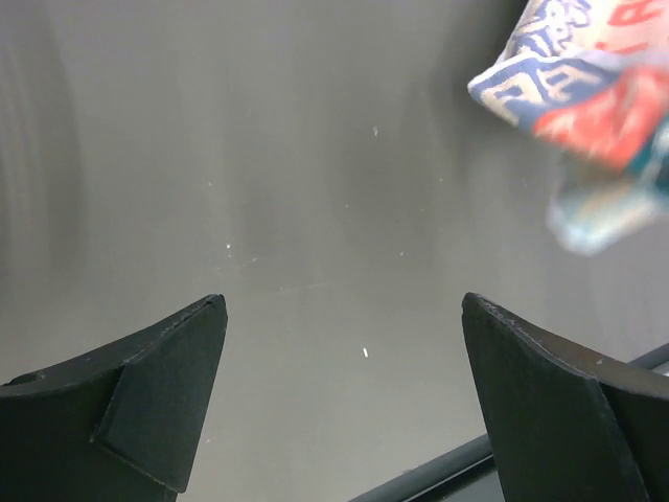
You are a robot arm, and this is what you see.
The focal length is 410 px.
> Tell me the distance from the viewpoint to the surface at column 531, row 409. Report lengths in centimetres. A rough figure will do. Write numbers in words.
Nine centimetres.
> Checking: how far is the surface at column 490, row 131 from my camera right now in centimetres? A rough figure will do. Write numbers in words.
Forty centimetres.
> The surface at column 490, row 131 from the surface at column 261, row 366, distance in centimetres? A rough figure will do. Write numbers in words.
Thirty centimetres.
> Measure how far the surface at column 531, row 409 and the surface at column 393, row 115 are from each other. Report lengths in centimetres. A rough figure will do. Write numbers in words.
Thirty centimetres.
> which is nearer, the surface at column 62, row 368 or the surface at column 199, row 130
The surface at column 62, row 368.
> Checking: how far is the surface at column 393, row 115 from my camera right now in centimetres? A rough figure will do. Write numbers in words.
Thirty-five centimetres.
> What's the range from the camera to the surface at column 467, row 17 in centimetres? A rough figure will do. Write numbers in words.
Thirty-eight centimetres.
